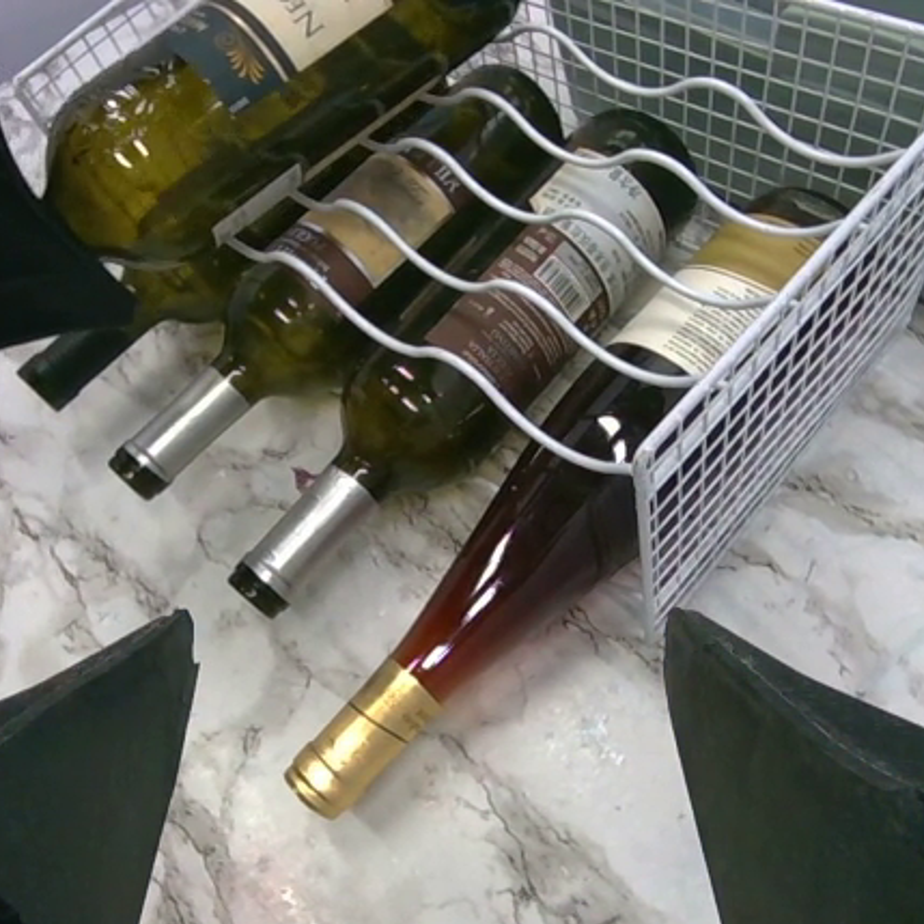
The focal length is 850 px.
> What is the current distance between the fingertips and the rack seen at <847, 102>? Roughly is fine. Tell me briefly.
Close to 302mm.
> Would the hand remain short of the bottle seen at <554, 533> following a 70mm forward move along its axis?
Yes
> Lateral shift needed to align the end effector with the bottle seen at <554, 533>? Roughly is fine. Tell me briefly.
44mm to the right, more or less.
